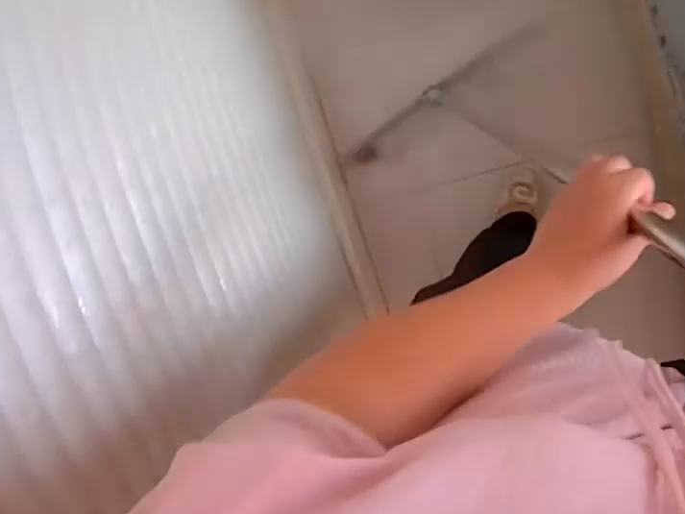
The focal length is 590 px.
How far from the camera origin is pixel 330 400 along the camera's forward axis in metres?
0.39

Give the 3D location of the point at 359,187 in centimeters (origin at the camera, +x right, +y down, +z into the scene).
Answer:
(3.6, -15.3, 129.2)

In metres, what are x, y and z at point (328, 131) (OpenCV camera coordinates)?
(-0.034, -0.272, 1.262)

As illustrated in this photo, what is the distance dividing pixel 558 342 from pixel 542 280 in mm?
46

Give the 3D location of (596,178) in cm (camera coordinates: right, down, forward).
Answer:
(18.8, -6.0, 41.0)

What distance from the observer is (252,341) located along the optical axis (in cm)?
74.0

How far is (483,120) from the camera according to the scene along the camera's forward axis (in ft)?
3.92

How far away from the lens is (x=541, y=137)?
45.93 inches

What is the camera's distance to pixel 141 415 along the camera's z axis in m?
0.50

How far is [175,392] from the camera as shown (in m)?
0.56

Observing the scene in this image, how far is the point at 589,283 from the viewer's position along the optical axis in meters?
0.39

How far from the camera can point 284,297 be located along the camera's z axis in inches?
34.33

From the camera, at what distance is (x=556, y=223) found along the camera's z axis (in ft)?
1.32
